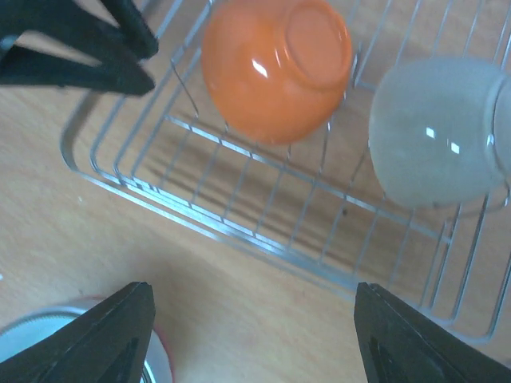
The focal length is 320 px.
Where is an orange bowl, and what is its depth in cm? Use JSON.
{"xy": [277, 56], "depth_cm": 18.8}
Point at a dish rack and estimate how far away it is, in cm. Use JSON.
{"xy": [304, 207], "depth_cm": 28.7}
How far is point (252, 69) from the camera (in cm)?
19.4
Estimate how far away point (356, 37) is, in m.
0.339
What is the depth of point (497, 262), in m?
0.295
